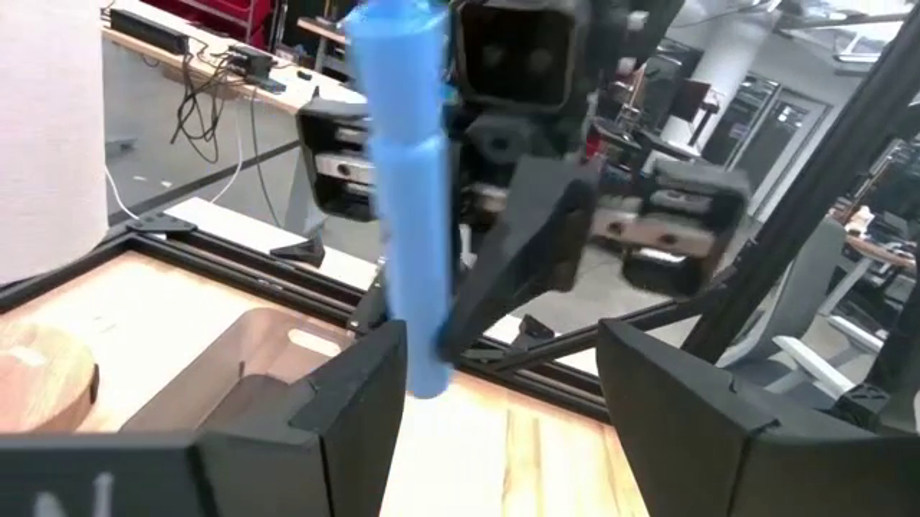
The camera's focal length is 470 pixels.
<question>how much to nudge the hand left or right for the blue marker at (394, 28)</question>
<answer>Looks like 23 millimeters to the left.</answer>
